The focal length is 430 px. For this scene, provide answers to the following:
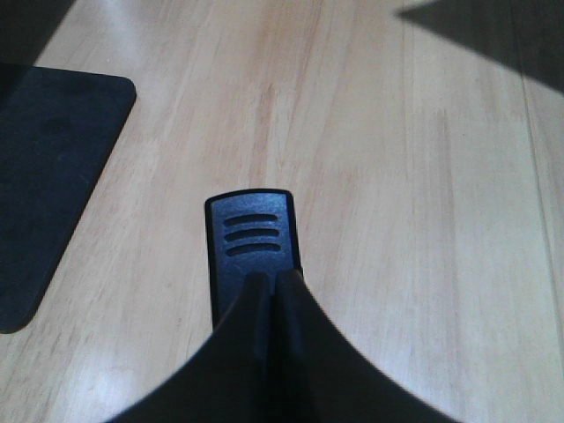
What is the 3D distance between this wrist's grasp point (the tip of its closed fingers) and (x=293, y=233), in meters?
0.03

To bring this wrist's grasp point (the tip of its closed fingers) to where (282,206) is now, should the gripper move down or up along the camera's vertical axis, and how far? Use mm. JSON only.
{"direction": "up", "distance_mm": 25}

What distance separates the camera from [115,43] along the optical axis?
1.159 ft

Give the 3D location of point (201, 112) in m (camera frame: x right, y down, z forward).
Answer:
(-0.050, -0.054, 0.299)

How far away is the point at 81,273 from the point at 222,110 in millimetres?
136

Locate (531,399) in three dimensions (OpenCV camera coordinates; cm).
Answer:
(11.3, 9.2, 19.3)

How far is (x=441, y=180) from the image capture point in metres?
0.26

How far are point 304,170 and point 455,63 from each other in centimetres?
14.1

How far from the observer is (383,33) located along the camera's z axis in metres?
0.33

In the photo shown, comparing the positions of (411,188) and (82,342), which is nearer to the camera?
(82,342)

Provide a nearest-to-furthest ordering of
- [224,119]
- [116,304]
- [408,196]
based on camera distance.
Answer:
[116,304] → [408,196] → [224,119]

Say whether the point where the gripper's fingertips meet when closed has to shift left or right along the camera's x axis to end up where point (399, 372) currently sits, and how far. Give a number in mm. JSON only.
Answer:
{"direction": "right", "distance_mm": 57}

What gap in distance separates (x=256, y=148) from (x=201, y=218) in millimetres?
58

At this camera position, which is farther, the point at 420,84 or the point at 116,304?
the point at 420,84

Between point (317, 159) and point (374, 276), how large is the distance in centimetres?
8.0

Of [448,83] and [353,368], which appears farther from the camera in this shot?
[448,83]

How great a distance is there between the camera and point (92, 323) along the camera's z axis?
0.741ft

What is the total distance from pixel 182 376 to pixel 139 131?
0.24 metres

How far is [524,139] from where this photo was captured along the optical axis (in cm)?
26.9

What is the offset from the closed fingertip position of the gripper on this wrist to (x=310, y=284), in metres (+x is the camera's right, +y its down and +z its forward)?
(0.019, 0.019, 0.106)

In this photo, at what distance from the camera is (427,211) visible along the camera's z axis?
0.24 metres

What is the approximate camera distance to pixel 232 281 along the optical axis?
144mm

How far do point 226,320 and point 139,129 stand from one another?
0.755 ft

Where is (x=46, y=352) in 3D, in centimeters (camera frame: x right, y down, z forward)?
(-11.4, 8.1, 22.0)

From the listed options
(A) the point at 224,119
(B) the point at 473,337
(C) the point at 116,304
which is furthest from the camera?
(A) the point at 224,119

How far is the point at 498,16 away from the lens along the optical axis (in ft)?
1.10

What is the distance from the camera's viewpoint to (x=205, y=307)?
22.6cm
